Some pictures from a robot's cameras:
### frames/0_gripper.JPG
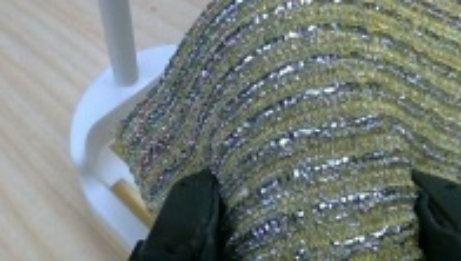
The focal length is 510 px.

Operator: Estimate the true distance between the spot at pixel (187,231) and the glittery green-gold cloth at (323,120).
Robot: 30 mm
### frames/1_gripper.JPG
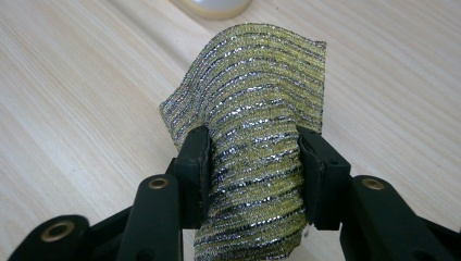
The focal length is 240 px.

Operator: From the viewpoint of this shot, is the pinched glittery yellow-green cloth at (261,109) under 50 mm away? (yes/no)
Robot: no
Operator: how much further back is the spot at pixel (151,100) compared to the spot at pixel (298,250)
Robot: 30 mm
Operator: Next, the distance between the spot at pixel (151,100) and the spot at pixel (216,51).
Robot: 104 mm
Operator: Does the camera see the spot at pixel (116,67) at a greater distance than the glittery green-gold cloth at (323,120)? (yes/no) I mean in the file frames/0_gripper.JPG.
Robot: yes
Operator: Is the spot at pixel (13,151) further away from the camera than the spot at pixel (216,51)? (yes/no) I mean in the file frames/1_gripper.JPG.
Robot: yes
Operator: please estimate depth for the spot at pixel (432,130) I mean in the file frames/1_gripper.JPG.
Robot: 187 mm
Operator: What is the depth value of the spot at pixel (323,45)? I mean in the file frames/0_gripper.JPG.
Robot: 95 mm
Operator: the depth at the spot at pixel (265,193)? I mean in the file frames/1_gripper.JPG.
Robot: 78 mm
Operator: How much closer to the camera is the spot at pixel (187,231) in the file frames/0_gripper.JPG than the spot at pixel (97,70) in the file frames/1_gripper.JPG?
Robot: 116 mm
